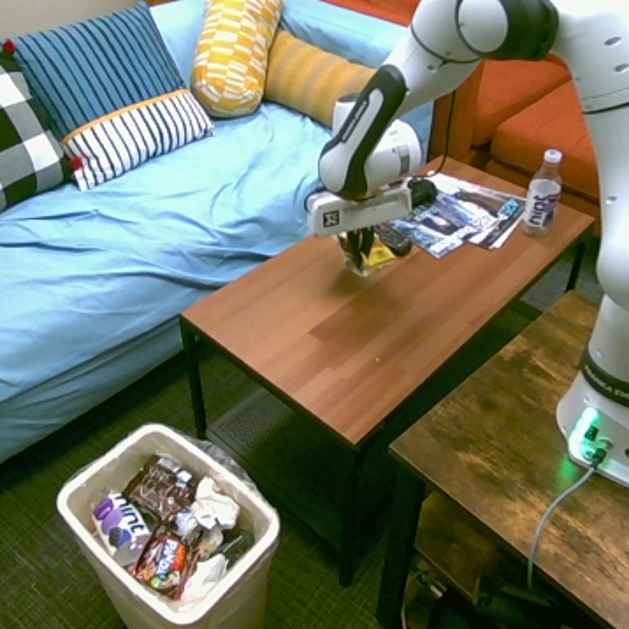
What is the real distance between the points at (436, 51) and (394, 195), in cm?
40.3
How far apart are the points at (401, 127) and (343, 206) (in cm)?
19.6
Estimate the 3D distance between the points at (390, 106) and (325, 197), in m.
0.31
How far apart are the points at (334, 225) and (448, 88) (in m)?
0.39
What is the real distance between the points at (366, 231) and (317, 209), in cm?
12.0
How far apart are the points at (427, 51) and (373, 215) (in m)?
0.42
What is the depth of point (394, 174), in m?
1.12
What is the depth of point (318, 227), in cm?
126.7
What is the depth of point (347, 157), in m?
1.07
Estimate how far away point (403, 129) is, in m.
1.14
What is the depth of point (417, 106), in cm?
98.4
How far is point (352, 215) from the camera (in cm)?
127.9
